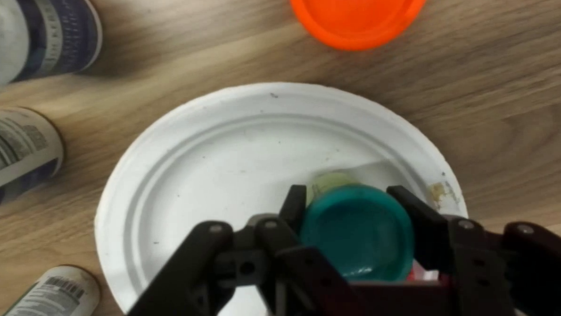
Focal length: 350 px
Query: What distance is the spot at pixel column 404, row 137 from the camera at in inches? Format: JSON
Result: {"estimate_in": 6.8}
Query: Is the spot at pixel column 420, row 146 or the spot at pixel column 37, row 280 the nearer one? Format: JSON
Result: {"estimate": "spot at pixel column 420, row 146"}
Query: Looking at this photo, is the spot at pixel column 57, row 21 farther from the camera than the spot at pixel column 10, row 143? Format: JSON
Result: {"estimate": false}
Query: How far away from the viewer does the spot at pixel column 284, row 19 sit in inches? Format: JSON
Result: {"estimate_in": 7.0}
